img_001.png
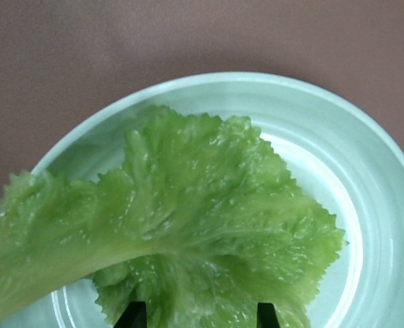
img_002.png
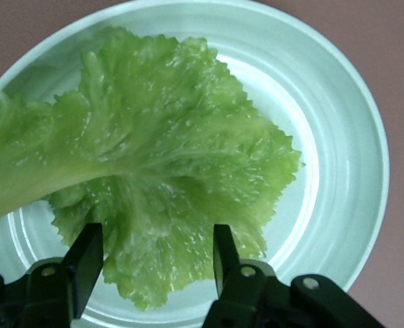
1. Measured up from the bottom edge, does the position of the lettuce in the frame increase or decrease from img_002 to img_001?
decrease
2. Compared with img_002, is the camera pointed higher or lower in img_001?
higher
